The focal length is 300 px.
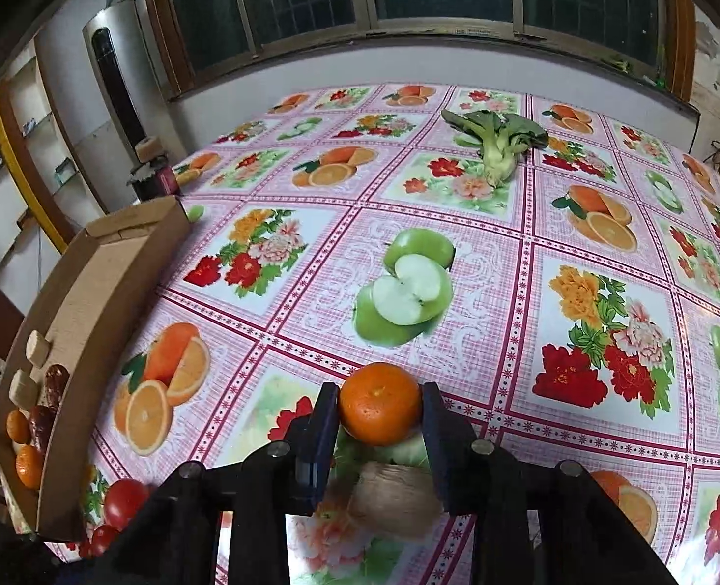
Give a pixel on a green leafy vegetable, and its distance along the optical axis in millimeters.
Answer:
(498,138), 233 millimeters

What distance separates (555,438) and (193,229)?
32.0 centimetres

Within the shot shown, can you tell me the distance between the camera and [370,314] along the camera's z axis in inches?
6.27

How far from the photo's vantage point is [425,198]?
0.220 m

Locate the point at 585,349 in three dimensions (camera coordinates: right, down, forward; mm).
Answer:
(115, 27, 122)

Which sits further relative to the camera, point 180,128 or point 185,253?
point 180,128

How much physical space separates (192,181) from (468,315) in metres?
0.395

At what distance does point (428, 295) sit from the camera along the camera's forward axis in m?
0.161

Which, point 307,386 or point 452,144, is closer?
point 307,386

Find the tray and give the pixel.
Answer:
[104, 290]

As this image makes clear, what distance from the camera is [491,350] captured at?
0.133m

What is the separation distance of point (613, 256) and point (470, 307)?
123mm

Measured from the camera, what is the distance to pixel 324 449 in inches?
3.21

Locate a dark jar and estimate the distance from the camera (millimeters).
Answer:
[149,177], 279 millimeters

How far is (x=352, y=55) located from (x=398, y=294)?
130.9 centimetres

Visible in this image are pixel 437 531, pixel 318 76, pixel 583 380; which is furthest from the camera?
pixel 318 76

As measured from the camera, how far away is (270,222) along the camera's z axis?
23.5cm

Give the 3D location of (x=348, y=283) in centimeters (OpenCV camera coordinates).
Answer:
(-0.7, -0.5, 17.6)

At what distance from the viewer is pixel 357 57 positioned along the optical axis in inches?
39.10

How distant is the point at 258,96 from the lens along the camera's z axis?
4.280 ft
